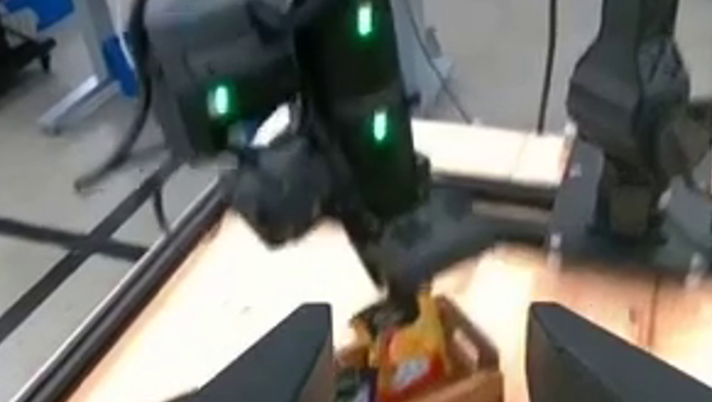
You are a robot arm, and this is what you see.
Given pixel column 490, row 23 and pixel column 96, row 226, return the one farther from the camera. Format: JSON
Answer: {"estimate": "pixel column 490, row 23"}
In this picture, how far from the camera is pixel column 485, row 275, in inches? Format: JSON
Answer: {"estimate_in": 25.5}
How far does the camera sit from pixel column 241, row 202, in inches? Format: JSON
Answer: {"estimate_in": 16.1}
Quick check: how far is pixel column 96, row 226 from pixel column 89, row 216, in inches? Format: JSON
Answer: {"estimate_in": 2.7}
Quick one: depth of pixel column 241, row 30, in inches? Format: JSON
Answer: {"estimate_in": 14.5}
How far away does pixel column 89, row 216 sit from the point where this was shot, in inches? Format: JSON
Answer: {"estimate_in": 91.3}
Give an estimate of the distance between pixel column 698, row 295 and pixel column 241, row 30. Report lengths in inches. Format: JSON
Answer: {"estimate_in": 16.7}
